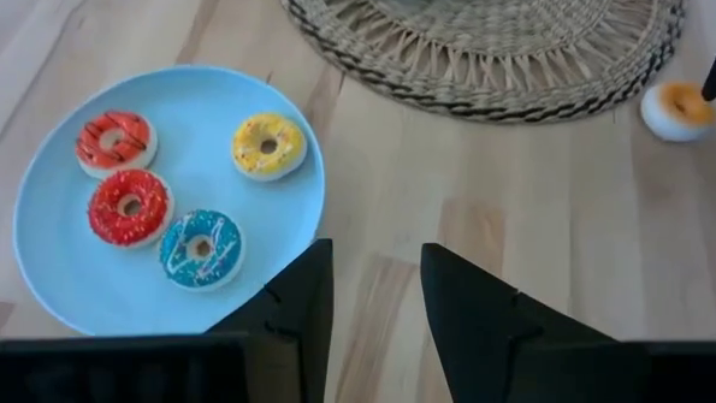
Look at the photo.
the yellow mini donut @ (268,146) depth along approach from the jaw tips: 0.18 meters
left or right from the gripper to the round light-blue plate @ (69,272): left
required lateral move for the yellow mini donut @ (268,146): left
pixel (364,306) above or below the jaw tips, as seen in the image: below
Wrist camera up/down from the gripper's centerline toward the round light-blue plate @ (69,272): down
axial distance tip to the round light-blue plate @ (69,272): 0.11 meters
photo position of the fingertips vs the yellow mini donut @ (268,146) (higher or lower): lower
